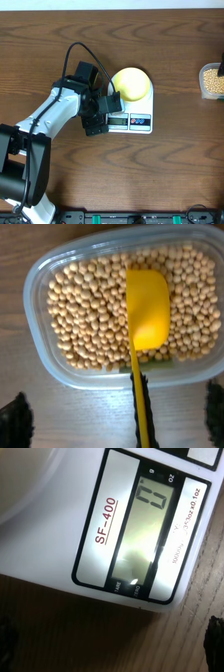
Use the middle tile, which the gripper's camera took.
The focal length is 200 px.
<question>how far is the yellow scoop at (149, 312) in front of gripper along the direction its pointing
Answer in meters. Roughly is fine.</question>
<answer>about 0.07 m</answer>
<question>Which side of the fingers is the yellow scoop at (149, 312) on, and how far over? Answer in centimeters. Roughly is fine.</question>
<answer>3 cm to the right</answer>
